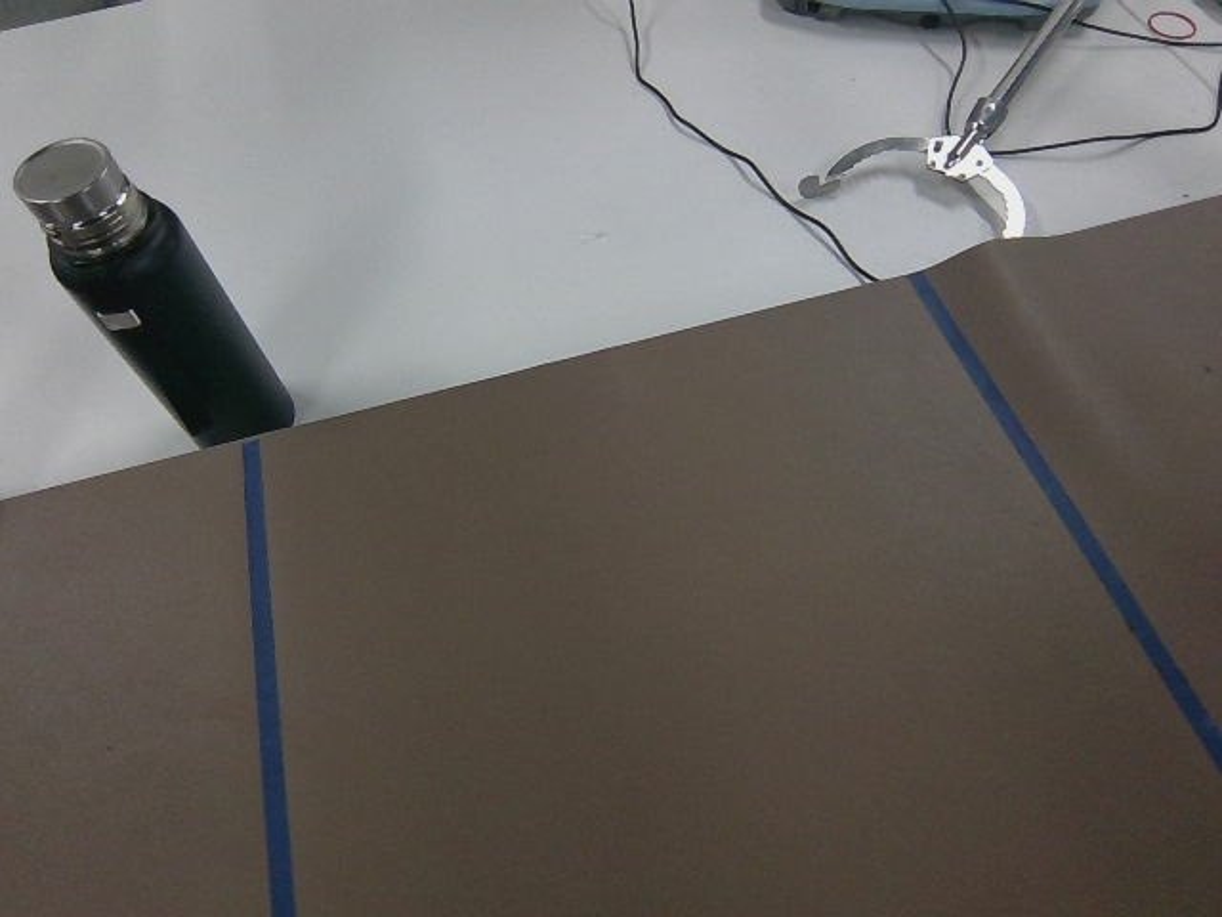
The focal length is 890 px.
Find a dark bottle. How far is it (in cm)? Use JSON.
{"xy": [153, 306], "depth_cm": 49.8}
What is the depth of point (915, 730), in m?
0.396
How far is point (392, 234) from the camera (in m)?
0.723
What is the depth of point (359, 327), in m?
0.673
